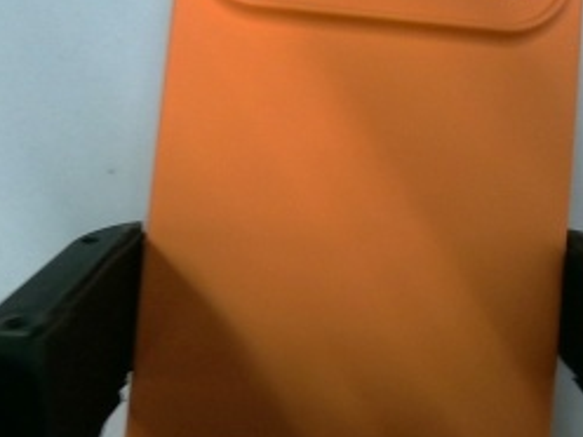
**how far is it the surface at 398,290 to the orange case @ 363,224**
About 12 millimeters, straight-line.

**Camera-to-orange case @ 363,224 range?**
It's 81 millimeters away.

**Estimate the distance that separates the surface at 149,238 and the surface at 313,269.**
About 27 millimeters apart.

